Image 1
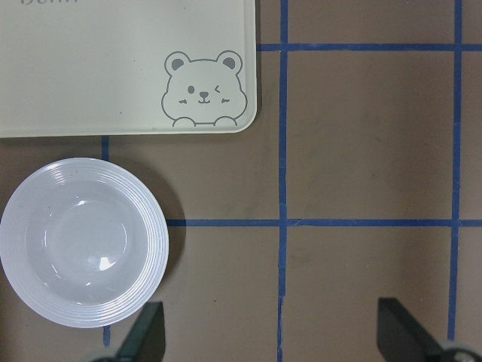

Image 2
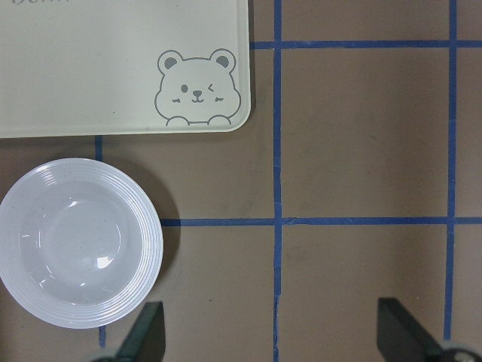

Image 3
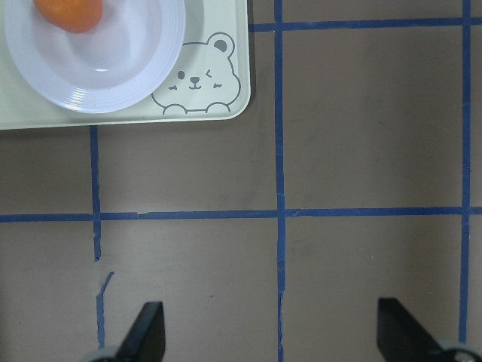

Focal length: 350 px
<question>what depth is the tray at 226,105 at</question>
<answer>around 17.7 inches</answer>
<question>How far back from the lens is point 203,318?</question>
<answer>around 18.4 inches</answer>
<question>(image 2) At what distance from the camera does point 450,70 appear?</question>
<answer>around 18.5 inches</answer>
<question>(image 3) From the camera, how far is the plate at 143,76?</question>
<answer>around 17.7 inches</answer>
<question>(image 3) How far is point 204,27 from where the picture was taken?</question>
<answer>around 17.5 inches</answer>
